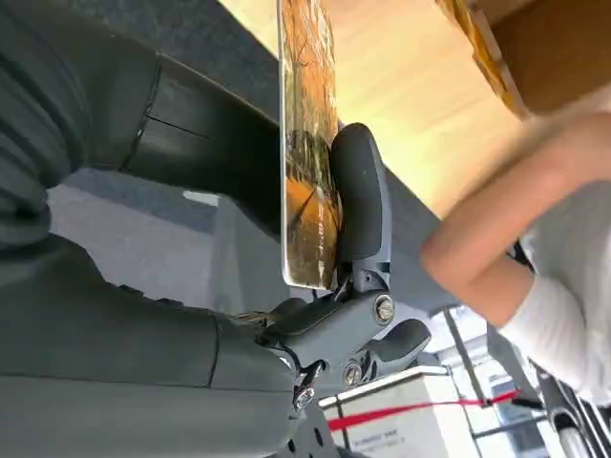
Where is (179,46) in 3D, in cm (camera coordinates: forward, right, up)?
(107.3, -31.7, 46.3)

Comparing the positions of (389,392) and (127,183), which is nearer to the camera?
(127,183)

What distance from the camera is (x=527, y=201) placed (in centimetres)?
45.0

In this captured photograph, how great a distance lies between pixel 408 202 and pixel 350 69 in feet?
5.69

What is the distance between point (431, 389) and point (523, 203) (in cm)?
475.7

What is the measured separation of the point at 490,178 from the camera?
0.48 m

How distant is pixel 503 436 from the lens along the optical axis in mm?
4419

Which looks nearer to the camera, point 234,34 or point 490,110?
point 490,110

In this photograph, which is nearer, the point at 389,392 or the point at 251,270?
the point at 251,270

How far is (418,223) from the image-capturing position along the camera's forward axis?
7.137 ft

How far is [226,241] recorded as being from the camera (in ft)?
4.34

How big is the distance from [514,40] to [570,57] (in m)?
0.03

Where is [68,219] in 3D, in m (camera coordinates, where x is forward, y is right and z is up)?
(1.552, -0.849, 0.032)

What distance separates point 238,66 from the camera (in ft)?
3.80

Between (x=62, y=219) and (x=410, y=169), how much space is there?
1.49m

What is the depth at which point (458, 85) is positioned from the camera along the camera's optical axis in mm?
340

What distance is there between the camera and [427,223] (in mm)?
2197
